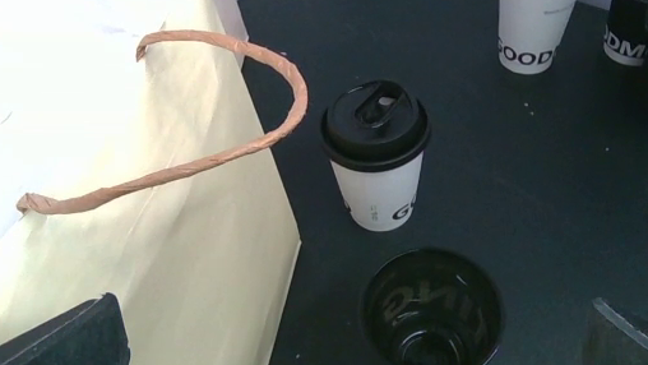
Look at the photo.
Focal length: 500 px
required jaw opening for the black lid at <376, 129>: 7.9 centimetres
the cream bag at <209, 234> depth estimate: 26.0 centimetres
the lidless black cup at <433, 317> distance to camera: 37.8 centimetres
